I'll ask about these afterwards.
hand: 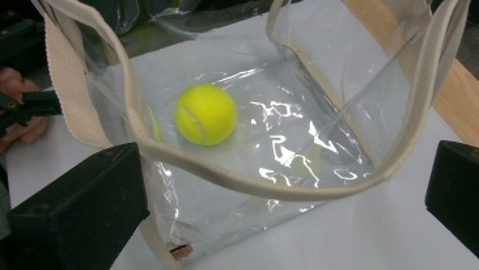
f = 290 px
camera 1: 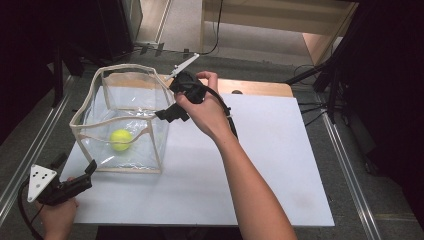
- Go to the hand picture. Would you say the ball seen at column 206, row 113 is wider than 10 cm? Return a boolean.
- False
